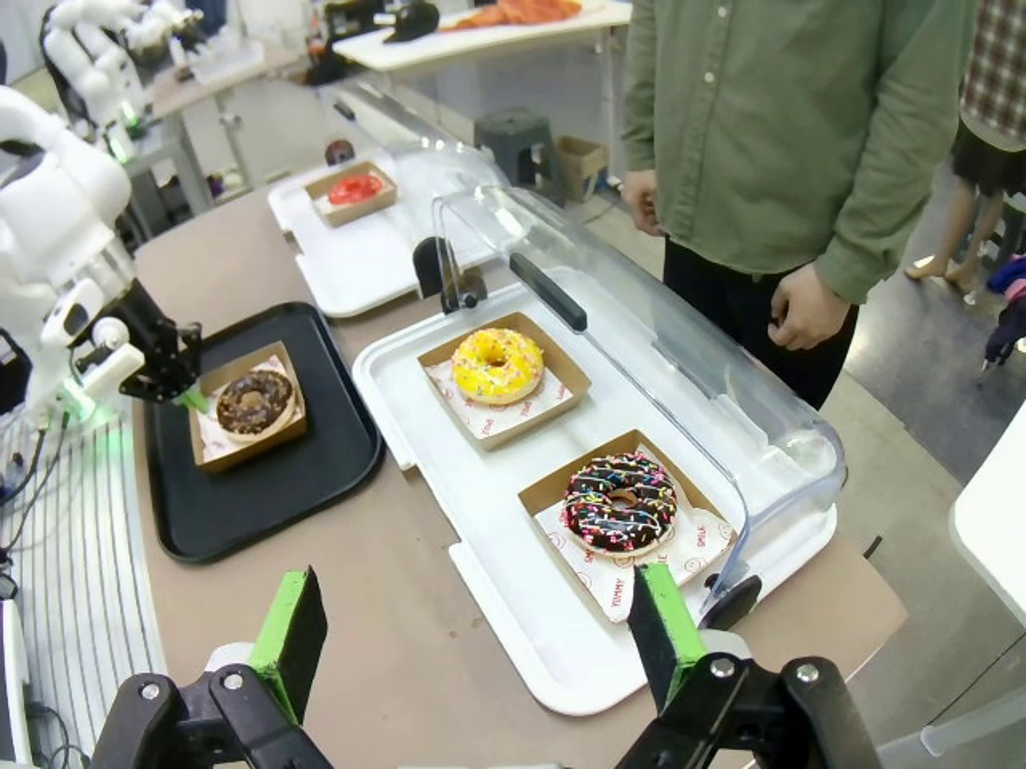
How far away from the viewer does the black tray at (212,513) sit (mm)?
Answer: Its depth is about 538 millimetres.
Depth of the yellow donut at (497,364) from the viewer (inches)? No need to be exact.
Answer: I'd estimate 24 inches.
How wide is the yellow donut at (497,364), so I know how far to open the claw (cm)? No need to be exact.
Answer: I'd put it at 9 centimetres.
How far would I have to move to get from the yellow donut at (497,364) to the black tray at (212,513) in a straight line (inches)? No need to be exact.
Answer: Somewhere around 13 inches.
